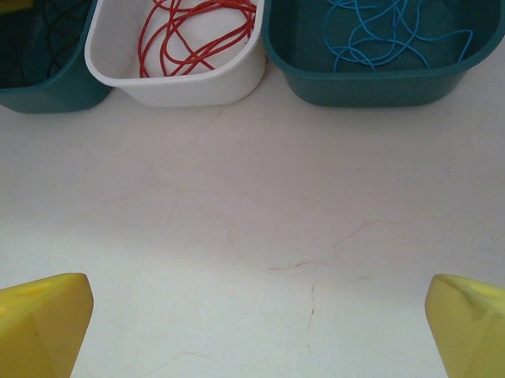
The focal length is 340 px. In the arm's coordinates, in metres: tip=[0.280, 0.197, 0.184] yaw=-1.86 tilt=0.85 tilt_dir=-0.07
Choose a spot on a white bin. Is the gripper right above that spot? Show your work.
White bin: pixel (124, 3)
Spot straight below the gripper: (312, 296)
Error right in the image ≈ -0.172 m
Error up in the image ≈ 0.276 m
Image right, in the arm's axes = (cos(yaw), sin(yaw)) = (cos(-1.86), sin(-1.86)) = (-0.285, -0.958)
Image up, in the arm's axes = (-sin(yaw), cos(yaw)) = (0.958, -0.285)
Move = error right × image right + error up × image up = -0.172 × (-0.285, -0.958) + 0.276 × (0.958, -0.285) = (0.313, 0.086) m
New position = tip + move = (0.280, 0.197) + (0.313, 0.086) = (0.593, 0.283) m
Length of the move = √(0.313² + 0.086²) = 0.325 m
Lined up (within 0.02 m)? 0.325 ≥ 0.02, so no
